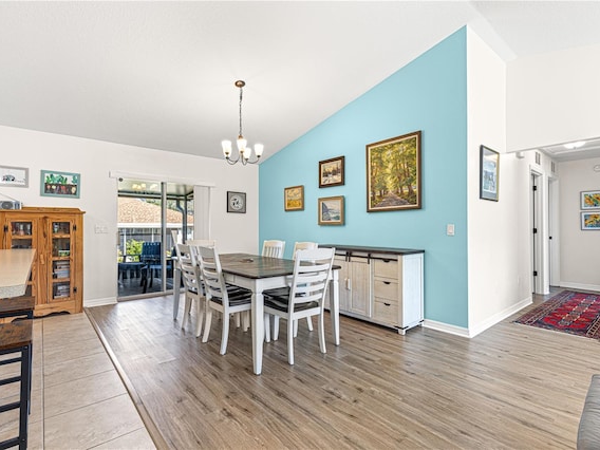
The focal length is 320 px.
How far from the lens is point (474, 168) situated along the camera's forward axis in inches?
133

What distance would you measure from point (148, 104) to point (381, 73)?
2.90 metres

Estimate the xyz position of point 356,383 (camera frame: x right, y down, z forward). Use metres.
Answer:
(0.40, 1.14, 2.28)

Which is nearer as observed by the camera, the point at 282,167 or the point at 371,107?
the point at 371,107

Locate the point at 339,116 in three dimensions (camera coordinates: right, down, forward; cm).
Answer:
(57, -158, 463)

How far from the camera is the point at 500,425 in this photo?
5.98 feet

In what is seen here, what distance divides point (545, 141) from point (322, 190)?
2.79m

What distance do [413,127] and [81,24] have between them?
133 inches

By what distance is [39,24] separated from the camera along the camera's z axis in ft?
8.53

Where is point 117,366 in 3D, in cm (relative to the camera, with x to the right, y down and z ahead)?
(-148, 115, 258)

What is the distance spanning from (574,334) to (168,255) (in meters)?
5.51

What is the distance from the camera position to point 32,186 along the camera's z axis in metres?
4.12

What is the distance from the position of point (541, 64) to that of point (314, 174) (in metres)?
3.09

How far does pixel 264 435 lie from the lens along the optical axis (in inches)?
68.2

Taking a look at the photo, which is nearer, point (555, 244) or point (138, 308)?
point (138, 308)

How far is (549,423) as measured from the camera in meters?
1.84

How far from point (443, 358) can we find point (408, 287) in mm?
812

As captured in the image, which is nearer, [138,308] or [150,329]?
[150,329]

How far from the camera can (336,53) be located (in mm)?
3435

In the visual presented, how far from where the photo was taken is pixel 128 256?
5.18m

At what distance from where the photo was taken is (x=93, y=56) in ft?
9.89

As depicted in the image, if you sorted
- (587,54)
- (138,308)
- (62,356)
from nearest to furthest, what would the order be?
1. (62,356)
2. (587,54)
3. (138,308)

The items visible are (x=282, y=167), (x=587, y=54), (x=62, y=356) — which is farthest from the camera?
(x=282, y=167)
